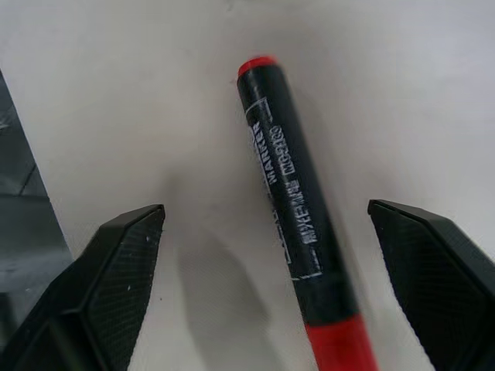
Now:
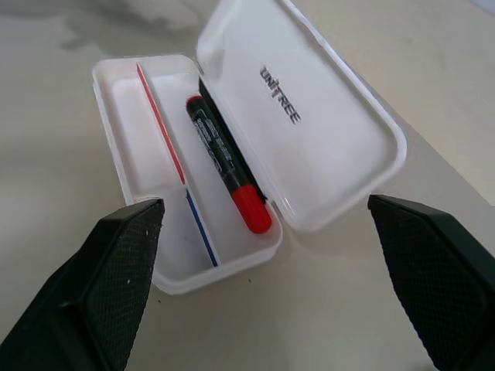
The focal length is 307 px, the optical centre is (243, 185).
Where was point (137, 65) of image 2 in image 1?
out of view
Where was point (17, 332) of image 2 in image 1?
on the gripper
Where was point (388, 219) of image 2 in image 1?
on the gripper
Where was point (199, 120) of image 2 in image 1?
moved
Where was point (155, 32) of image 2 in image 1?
out of view
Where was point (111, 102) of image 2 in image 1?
out of view
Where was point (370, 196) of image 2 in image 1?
on the gripper
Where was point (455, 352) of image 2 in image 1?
on the gripper
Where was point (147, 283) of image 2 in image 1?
on the gripper
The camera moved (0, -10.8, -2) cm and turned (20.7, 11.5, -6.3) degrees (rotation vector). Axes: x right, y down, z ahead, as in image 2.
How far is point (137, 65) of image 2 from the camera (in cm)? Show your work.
In image 1: out of view, so can't triangulate
Estimated depth ≈ 25.4 cm
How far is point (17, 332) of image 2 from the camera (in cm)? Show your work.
In image 1: it moves with the camera, so can't triangulate
Estimated depth ≈ 5.3 cm
